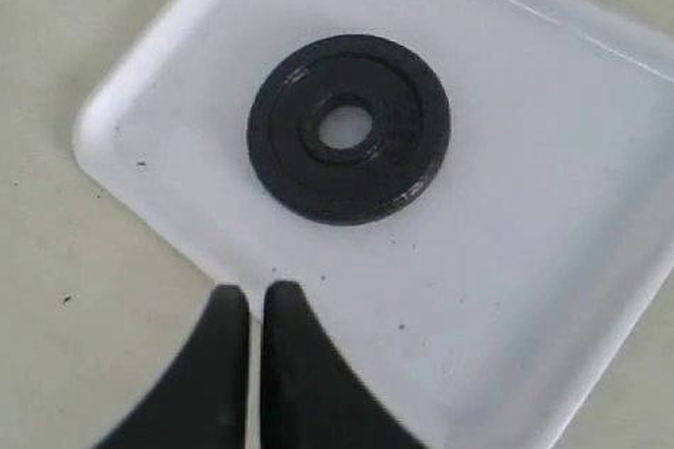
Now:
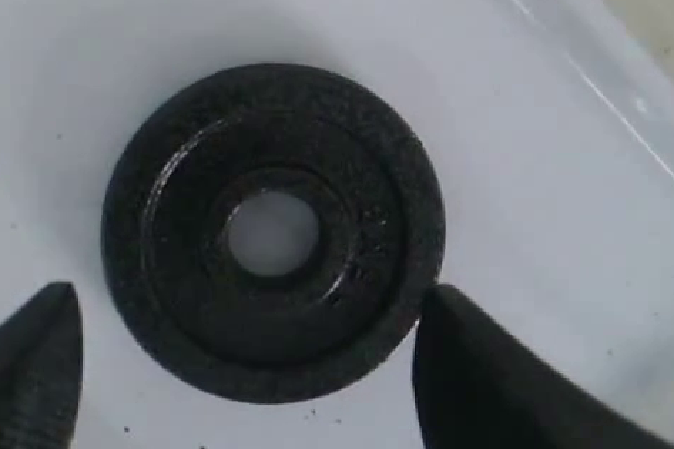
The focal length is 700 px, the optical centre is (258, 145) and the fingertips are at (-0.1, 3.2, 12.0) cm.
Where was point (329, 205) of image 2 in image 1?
[373, 101]
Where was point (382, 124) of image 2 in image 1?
[396, 53]
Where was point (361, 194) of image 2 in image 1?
[391, 93]
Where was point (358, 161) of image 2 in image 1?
[387, 76]
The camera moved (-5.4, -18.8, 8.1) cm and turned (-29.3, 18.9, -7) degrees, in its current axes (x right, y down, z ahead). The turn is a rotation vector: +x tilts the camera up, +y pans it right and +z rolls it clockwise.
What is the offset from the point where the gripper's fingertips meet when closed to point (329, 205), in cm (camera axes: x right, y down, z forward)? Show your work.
Match in image 1: (373, 101)
Lens distortion: small
Corrected for the turn = (373, 101) rotated by (29.3, -18.9, 7) degrees = (165, -307)
Shift in y = -307 - 205 = -512 px
Pixels from centre = -307 - 145 = -452 px
Depth = (focal length * move down - pixels from centre * move ahead) / shift = (700 * (-18.8) - (-452) * 8.1) / (-512) = (-13160 - (-3661.2)) / (-512) = -9498.8 / (-512) = 18.6 cm
Right of the camera = (x - centre x) * depth / focal length = (329 - 258) * 18.6 / 700 = 1.9 cm
Down from the camera = (y - centre y) * depth / focal length = (205 - 145) * 18.6 / 700 = 1.6 cm
From the fingertips = (right, down, depth) - fingertips = (1.9, 1.6, 18.6) - (-0.1, 3.2, 12.0) = (2.0, -1.6, 6.6) cm
Between the fingers? no
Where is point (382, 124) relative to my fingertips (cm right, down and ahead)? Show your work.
Match in image 1: (396, 53)
Lens distortion: small
Corrected for the turn = (396, 53) rotated by (29.3, -18.9, 7) degrees = (201, -368)
Shift in y = -368 - 124 = -492 px
Pixels from centre = -368 - 145 = -513 px
Depth = (focal length * move down - pixels from centre * move ahead) / shift = (700 * (-18.8) - (-513) * 8.1) / (-492) = (-13160 - (-4155.3)) / (-492) = -9004.7 / (-492) = 18.3 cm
Right of the camera = (x - centre x) * depth / focal length = (382 - 258) * 18.3 / 700 = 3.2 cm
Down from the camera = (y - centre y) * depth / focal length = (124 - 145) * 18.3 / 700 = -0.5 cm
From the fingertips = (right, down, depth) - fingertips = (3.2, -0.5, 18.3) - (-0.1, 3.2, 12.0) = (3.3, -3.7, 6.3) cm
Between the fingers? no
